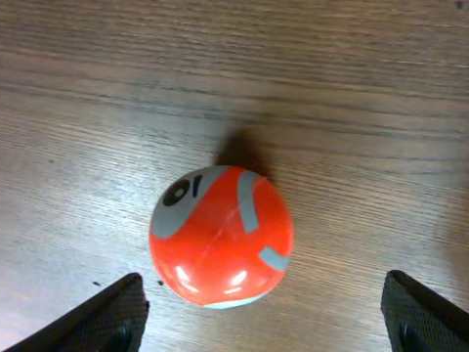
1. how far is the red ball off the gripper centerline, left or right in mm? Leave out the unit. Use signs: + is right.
-15
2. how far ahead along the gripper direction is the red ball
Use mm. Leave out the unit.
24
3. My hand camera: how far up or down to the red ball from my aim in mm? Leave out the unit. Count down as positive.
-8
